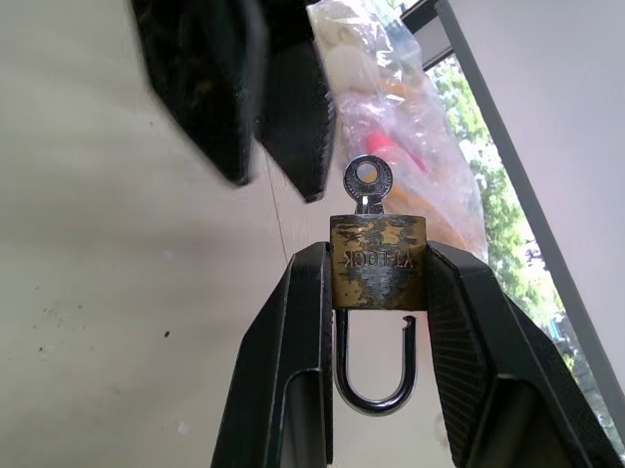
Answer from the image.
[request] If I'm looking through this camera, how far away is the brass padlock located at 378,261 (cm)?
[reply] 9.5 cm
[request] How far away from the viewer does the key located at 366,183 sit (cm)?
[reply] 11.5 cm
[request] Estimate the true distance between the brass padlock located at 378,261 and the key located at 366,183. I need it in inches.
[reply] 1.2 in
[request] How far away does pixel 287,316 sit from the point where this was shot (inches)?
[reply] 2.8 in
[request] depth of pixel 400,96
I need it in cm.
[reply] 51.9 cm
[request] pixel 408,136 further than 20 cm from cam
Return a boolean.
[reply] true
